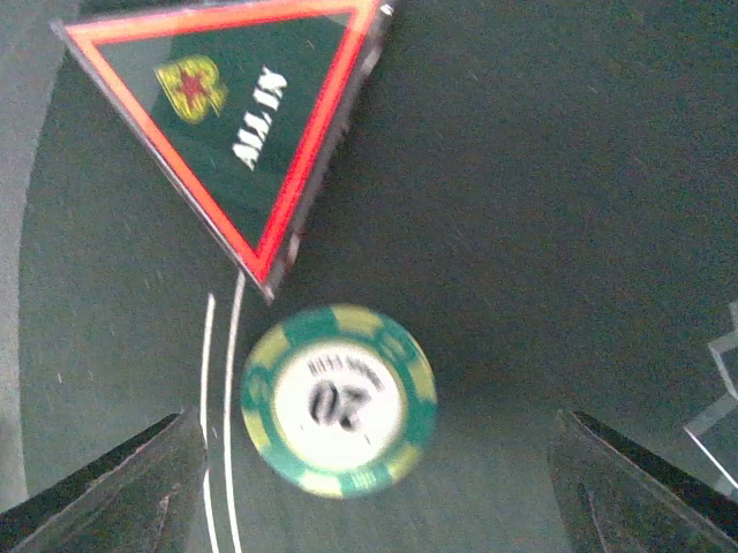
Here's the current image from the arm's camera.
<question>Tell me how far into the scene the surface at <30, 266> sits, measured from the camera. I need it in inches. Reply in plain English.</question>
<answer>The z-distance from the camera to the surface at <30, 266> is 4.0 in.</answer>
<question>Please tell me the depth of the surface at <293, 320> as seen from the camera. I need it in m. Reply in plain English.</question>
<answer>The surface at <293, 320> is at a depth of 0.091 m.</answer>
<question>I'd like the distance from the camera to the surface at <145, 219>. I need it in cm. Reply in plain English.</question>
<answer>In this image, the depth of the surface at <145, 219> is roughly 10.1 cm.</answer>
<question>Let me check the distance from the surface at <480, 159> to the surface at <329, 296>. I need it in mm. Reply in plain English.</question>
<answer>Straight-line distance, the surface at <480, 159> to the surface at <329, 296>: 45 mm.</answer>
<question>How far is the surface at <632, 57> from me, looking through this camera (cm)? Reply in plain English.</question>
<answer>Relative to the camera, the surface at <632, 57> sits at a depth of 9.5 cm.</answer>
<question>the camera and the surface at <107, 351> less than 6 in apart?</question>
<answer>yes</answer>
